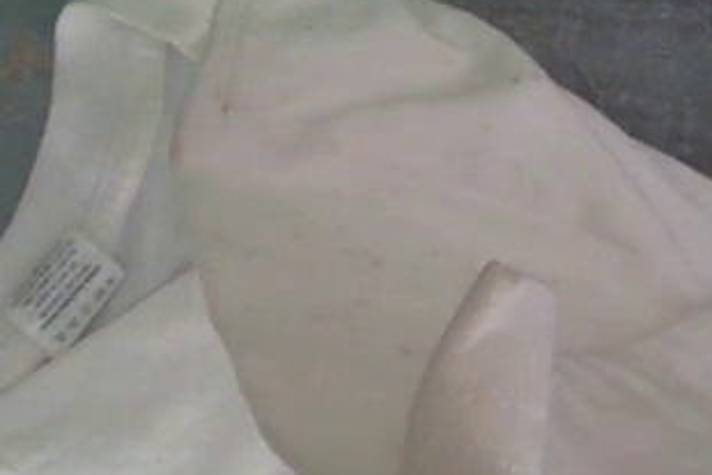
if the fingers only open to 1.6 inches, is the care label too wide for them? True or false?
False.
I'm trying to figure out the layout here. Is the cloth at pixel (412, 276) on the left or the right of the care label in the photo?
Right.
